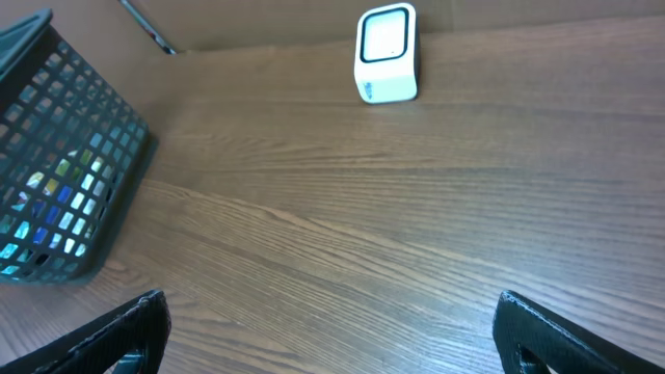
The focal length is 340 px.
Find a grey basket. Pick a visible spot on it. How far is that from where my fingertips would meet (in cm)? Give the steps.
Where the fingertips would meet: pixel (328, 308), depth ≈ 9.5 cm
Grey basket: pixel (75, 135), depth ≈ 56.5 cm
Ahead = object depth - fingertip depth = 56.5 - 9.5 = 47.0 cm
Right of the fingertips ≈ -43.0 cm
Down from the fingertips ≈ -11.9 cm
Distance = √(ahead² + right² + down²) = √(47.0² + (-43.0)² + (-11.9)²) = 64.8 cm
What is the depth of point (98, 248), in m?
0.60
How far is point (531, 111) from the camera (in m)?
0.42
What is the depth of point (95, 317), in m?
0.54
